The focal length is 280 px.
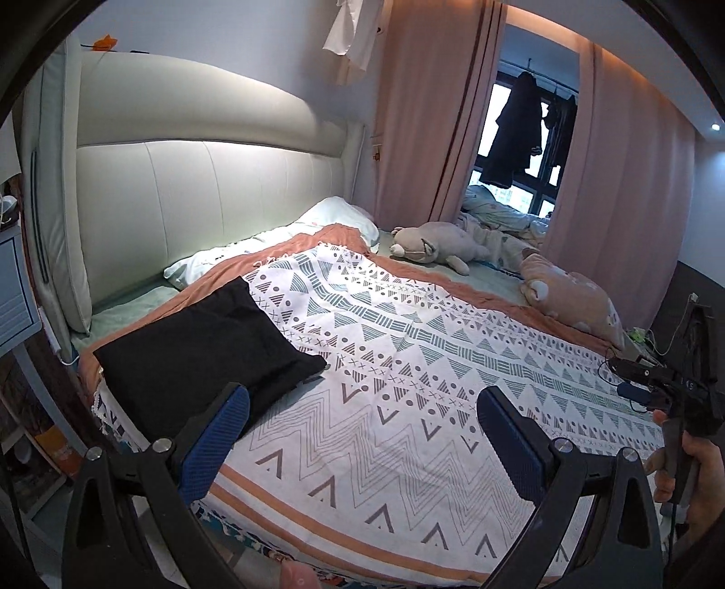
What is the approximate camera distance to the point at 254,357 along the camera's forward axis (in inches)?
16.98

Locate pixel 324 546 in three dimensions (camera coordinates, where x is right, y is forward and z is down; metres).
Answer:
(-0.040, 0.234, 0.273)

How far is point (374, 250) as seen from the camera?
1.305 m

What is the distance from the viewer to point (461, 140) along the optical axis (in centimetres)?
136.1

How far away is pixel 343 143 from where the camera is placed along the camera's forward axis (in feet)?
4.980

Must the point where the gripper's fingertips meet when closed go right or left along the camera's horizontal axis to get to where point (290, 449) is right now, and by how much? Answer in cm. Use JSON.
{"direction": "left", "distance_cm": 9.5}

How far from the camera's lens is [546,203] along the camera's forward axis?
79.96 inches

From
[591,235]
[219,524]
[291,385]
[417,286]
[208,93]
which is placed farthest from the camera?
[591,235]

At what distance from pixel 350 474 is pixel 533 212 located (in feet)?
8.676

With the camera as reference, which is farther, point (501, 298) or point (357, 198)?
point (357, 198)

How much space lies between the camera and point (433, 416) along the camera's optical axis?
46.3 centimetres

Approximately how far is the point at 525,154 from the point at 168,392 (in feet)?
7.542

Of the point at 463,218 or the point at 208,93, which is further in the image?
the point at 463,218

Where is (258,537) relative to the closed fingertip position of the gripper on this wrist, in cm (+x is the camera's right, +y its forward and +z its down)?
(-11.6, 9.9, 23.0)

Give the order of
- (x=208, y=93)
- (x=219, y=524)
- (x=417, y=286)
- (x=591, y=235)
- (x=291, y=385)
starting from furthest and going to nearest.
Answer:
(x=591, y=235) > (x=417, y=286) > (x=208, y=93) > (x=291, y=385) > (x=219, y=524)

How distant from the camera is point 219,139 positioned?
0.697 meters

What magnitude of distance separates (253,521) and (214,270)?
0.571 m

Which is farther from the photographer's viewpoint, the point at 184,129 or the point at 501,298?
the point at 501,298

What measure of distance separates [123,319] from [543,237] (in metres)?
2.158

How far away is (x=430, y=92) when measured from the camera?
130.5 cm

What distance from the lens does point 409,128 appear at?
1.461m

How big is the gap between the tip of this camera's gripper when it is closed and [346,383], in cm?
37.7

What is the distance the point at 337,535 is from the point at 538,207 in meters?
2.744

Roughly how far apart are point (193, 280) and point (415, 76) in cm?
171.5

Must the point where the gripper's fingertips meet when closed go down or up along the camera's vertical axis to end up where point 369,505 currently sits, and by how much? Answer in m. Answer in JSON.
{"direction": "down", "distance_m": 0.216}

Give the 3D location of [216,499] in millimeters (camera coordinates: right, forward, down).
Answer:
(-174, 250, 233)

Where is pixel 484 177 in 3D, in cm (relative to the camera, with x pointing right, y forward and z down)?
(90.4, 174.2, -95.0)
